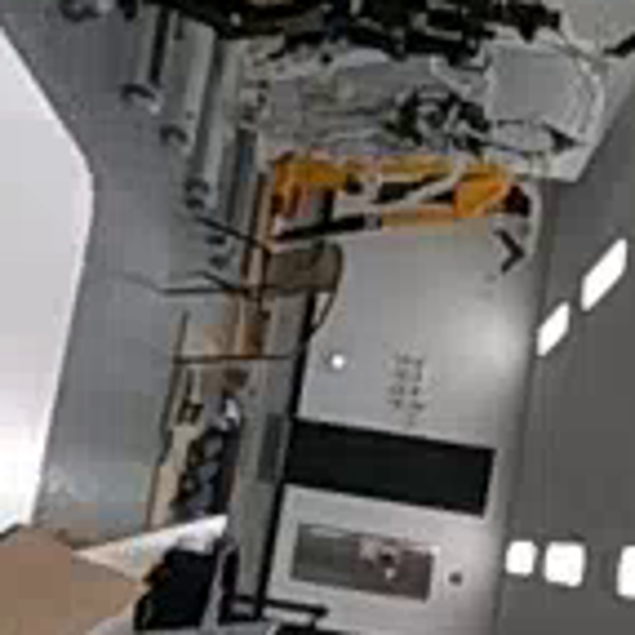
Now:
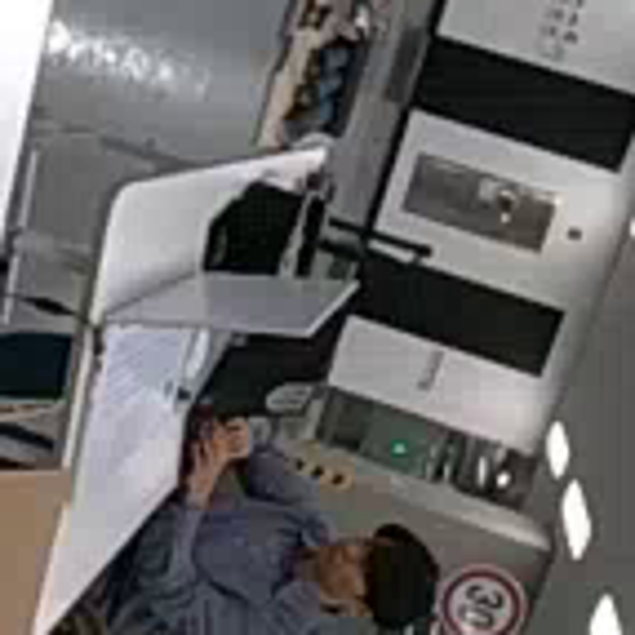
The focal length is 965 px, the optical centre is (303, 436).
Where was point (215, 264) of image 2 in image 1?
[144, 624]
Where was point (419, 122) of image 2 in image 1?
[294, 495]
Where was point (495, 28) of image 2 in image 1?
[347, 407]
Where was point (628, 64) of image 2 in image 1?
[470, 422]
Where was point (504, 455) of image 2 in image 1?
out of view
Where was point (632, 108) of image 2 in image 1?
[483, 459]
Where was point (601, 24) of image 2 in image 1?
[439, 392]
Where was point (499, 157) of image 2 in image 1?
[373, 517]
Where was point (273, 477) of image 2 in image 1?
out of view
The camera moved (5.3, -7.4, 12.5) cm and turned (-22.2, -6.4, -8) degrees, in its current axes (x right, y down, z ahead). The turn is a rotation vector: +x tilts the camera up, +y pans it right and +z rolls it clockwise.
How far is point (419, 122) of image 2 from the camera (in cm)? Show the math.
In image 1: (294, 495)
Lens distortion: small
Without the rotation = (294, 495) rotated by (22.2, 6.4, 8) degrees = (424, 116)
Parallax in y = 116 - 122 = -6 px, too small to triangulate
Depth by eye: about 1002.6 cm
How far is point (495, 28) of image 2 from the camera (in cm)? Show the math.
In image 1: (347, 407)
Lens distortion: small
Without the rotation = (347, 407) rotated by (22.2, 6.4, 8) degrees = (499, 22)
Parallax in y = 22 - 28 = -6 px, too small to triangulate
Depth by eye: about 962.6 cm
